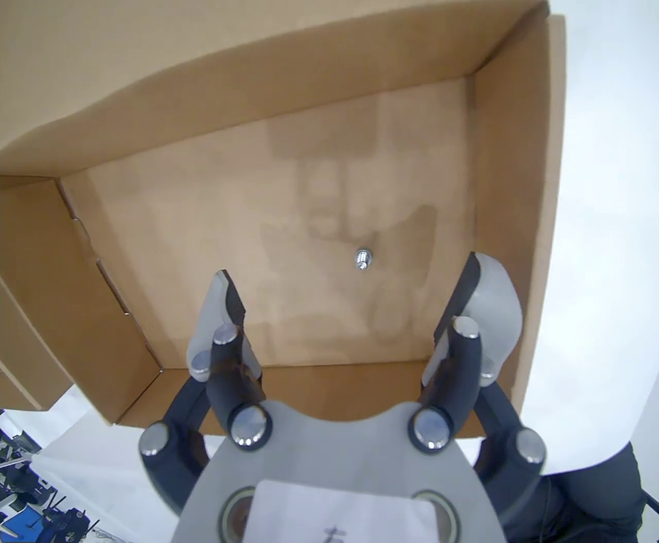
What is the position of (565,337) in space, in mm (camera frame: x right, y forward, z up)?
(179, 192, -62)

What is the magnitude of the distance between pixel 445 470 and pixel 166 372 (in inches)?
11.06

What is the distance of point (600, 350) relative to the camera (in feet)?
0.636

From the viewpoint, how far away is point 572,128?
137mm

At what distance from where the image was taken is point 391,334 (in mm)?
201

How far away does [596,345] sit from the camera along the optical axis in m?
0.192

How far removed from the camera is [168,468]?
0.062m

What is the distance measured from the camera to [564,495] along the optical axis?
0.660m

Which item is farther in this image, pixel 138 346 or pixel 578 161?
pixel 138 346

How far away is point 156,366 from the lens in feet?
0.769

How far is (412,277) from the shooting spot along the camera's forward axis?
0.179 meters

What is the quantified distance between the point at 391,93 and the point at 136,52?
119 millimetres

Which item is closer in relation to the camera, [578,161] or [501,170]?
[501,170]

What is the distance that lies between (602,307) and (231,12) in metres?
0.282

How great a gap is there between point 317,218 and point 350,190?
0.095 feet

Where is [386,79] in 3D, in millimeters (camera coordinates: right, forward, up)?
(24, 122, 91)

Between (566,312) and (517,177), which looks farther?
(566,312)
